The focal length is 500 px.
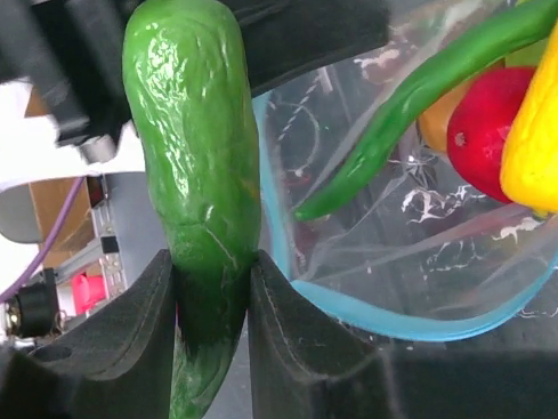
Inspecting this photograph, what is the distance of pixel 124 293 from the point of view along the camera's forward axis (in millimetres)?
101

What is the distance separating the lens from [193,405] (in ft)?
0.443

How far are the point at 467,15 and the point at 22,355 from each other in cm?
40.4

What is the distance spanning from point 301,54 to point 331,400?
4.94 inches

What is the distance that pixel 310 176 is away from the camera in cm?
48.4

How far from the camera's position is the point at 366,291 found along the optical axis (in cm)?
45.9

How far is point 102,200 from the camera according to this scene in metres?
0.834

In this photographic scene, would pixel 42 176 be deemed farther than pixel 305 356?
Yes

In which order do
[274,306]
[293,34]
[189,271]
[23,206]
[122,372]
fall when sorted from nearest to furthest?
[122,372] → [274,306] → [189,271] → [293,34] → [23,206]

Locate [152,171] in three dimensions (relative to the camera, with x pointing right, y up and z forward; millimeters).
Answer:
(-30, 9, 112)

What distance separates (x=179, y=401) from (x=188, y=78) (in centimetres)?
8.5

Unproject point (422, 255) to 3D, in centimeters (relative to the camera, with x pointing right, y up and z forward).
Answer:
(11.4, -3.6, 41.7)

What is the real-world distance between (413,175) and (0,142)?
336 millimetres

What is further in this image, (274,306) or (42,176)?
(42,176)

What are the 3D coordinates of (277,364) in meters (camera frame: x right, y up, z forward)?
(0.000, -0.023, 0.076)

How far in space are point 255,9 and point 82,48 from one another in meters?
0.050

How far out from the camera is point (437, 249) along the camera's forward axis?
0.406m

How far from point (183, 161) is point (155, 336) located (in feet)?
0.126

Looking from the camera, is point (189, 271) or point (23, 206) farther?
point (23, 206)

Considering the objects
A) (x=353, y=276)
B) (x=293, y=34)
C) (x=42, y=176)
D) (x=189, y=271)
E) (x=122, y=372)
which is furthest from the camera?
(x=353, y=276)

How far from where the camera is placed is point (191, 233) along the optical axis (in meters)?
0.115

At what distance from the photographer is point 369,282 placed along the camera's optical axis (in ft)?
1.499

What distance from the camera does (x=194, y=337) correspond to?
0.419 ft
